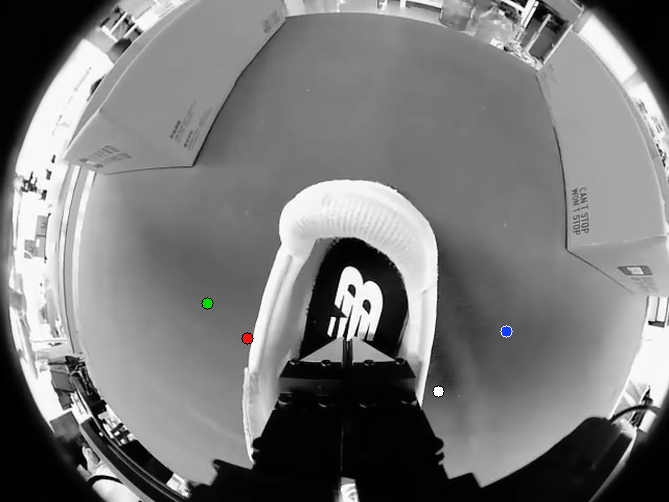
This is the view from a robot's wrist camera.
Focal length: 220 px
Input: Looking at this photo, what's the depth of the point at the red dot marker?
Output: Approximately 0.169 meters.
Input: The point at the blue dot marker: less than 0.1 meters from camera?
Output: No
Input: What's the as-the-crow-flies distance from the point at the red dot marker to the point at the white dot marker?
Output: Roughly 0.174 meters in a straight line.
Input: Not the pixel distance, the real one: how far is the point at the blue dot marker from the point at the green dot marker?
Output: About 0.276 meters.
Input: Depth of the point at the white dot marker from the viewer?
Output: 0.155 meters from the camera.
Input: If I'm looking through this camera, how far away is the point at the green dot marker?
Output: 0.173 meters.
